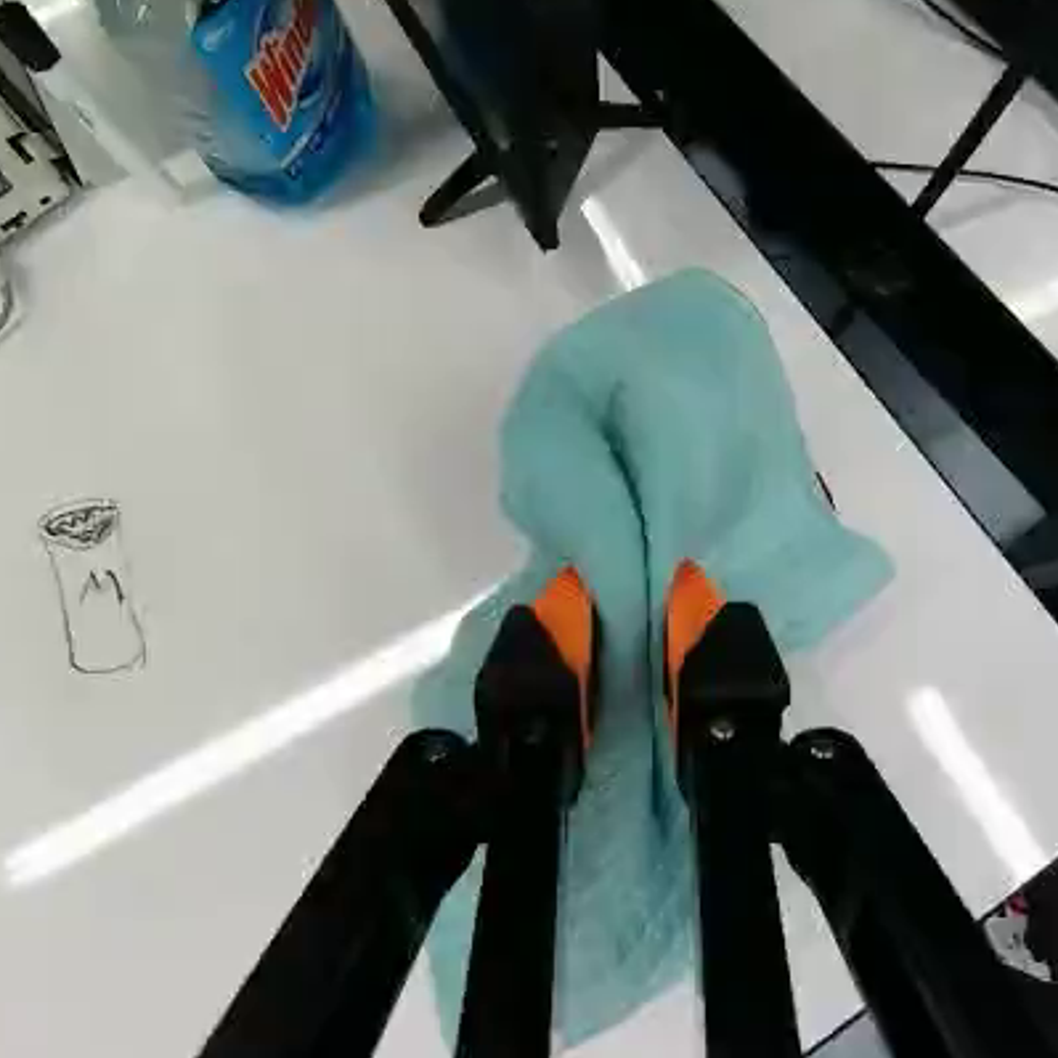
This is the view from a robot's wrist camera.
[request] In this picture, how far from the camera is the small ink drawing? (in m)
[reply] approx. 0.299 metres
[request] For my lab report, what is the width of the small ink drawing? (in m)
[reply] approx. 0.033 metres
